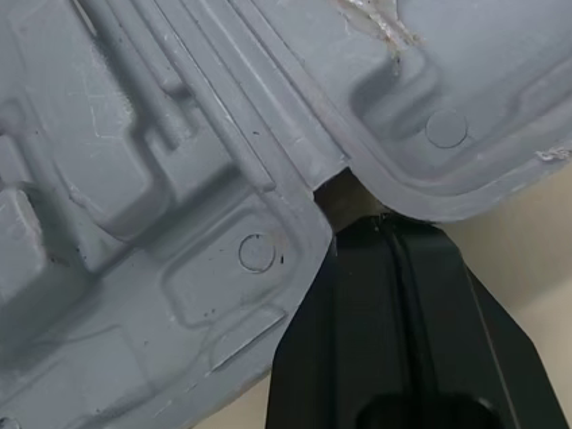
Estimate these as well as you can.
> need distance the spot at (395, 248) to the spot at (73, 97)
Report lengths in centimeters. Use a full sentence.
The spot at (395, 248) and the spot at (73, 97) sit about 7.7 cm from each other.
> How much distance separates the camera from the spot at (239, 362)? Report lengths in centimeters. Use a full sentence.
The z-distance from the camera to the spot at (239, 362) is 9.4 cm.
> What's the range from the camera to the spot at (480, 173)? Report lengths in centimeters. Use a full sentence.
The spot at (480, 173) has a depth from the camera of 8.4 cm.
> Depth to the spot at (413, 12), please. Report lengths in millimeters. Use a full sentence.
The spot at (413, 12) lies at roughly 107 mm from the camera.
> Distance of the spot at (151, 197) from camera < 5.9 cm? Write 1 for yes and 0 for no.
0
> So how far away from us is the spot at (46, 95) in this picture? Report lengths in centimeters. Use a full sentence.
The spot at (46, 95) lies at roughly 11.7 cm from the camera.
